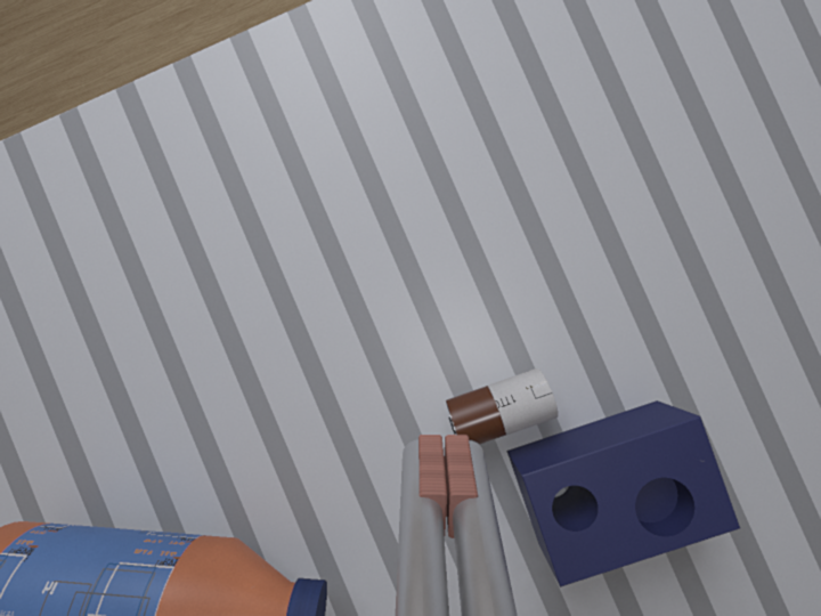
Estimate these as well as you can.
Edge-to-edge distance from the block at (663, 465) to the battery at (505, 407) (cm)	1.2 cm
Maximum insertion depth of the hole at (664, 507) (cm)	1.4 cm
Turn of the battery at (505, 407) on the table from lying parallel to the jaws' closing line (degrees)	20°
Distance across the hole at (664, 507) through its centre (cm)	2.6 cm
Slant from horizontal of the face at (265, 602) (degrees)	53°
